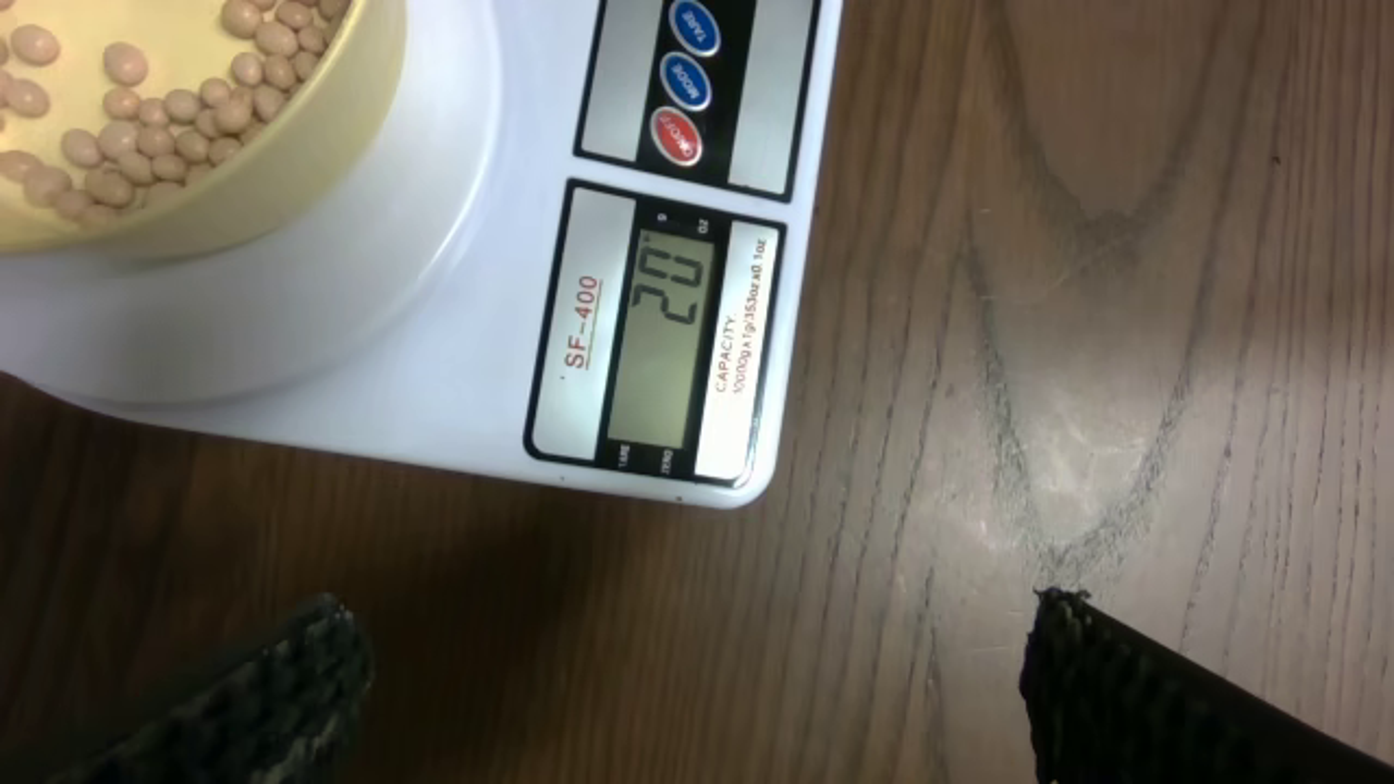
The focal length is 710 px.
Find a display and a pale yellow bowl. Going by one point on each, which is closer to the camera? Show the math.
Display: pixel (669, 286), depth ≈ 17.5 cm
Pale yellow bowl: pixel (268, 184), depth ≈ 11.9 cm
Comparison: 11.9 < 17.5
Closer: pale yellow bowl
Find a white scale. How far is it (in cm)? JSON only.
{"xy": [558, 227], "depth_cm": 17.0}
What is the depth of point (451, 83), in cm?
15.8
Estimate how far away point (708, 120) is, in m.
0.179
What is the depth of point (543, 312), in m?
0.169
